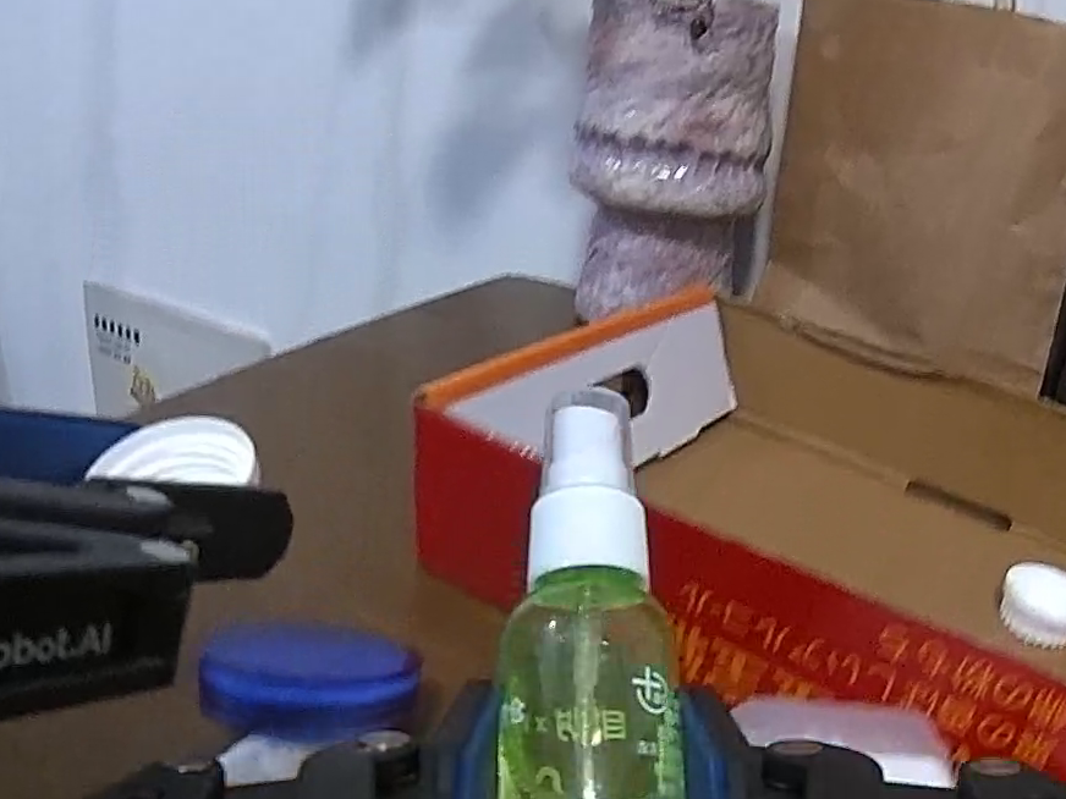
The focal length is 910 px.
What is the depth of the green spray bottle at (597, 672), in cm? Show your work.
Physical span ≈ 2.8 cm
Edge pixels: (494, 679), (677, 667)
Span in pixels = √((677 − 494)² + (679 − 667)²) = 183 px
Depth = focal length × physical span ÷ span in pixels = 910 × 2.8 ÷ 183 = 13.9 cm
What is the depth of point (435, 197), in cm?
78.6
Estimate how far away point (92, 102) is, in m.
1.001
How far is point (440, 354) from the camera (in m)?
0.557
